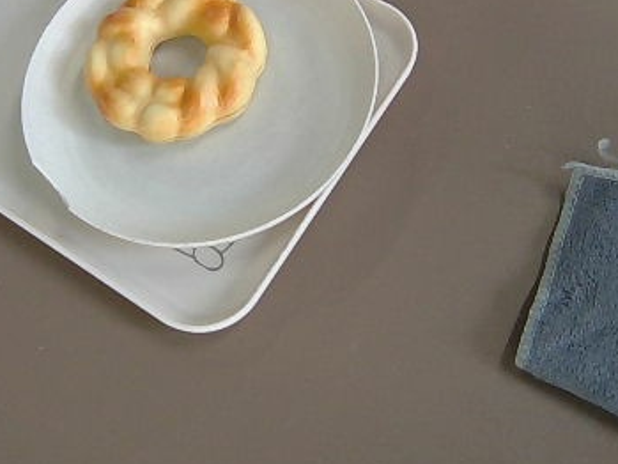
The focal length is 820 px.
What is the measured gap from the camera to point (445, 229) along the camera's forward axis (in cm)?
42.7

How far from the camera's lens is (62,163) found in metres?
0.449

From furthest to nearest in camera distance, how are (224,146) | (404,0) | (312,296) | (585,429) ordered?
(404,0) > (224,146) > (312,296) > (585,429)

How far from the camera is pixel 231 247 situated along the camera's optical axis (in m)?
0.432

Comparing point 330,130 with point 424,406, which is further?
point 330,130

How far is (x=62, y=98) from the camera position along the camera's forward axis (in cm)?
46.8

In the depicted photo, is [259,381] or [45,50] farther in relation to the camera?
[45,50]

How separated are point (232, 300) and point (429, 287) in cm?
9.9

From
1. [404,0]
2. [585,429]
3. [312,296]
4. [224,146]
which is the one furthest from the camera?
[404,0]

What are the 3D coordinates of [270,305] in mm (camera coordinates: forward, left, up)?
(420, 20, -37)

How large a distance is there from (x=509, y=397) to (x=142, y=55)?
0.265 metres

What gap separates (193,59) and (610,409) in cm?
28.4

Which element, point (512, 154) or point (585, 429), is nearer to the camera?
point (585, 429)

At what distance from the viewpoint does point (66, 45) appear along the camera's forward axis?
0.473 m

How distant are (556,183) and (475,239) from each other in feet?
0.174

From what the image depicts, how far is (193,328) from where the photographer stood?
408 mm

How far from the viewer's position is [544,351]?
38.8 centimetres

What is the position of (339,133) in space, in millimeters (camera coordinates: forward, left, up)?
(437, -16, 53)

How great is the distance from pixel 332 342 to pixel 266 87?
0.490 ft

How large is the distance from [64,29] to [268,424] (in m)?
0.256

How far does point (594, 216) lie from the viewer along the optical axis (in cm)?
41.4

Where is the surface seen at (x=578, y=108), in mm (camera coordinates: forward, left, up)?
(444, -144, 66)

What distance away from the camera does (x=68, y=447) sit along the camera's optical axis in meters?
0.404
